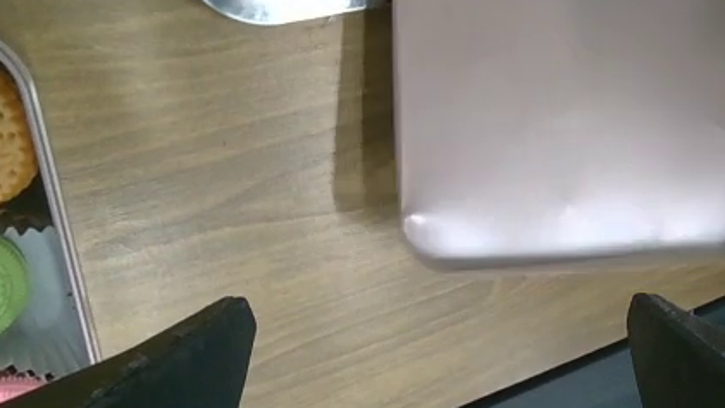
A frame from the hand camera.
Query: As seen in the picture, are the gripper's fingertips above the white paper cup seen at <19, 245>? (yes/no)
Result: no
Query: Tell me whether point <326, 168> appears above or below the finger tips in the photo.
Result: above
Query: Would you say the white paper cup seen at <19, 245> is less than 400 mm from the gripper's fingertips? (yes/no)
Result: yes
